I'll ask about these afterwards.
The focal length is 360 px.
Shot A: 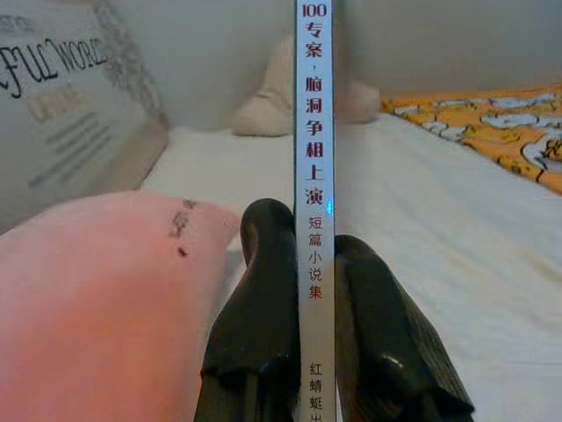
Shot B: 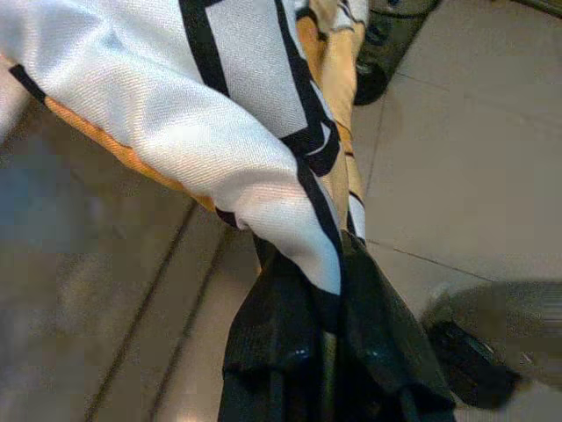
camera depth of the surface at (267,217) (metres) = 0.065
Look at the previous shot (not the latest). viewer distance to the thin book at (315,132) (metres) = 0.085
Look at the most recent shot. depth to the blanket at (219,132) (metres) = 0.065
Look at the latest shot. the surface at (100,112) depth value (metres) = 0.072
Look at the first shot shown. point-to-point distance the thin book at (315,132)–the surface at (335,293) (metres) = 0.037
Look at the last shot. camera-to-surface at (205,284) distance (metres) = 0.656
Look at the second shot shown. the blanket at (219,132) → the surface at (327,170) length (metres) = 0.024
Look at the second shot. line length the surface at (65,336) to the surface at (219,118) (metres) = 0.226
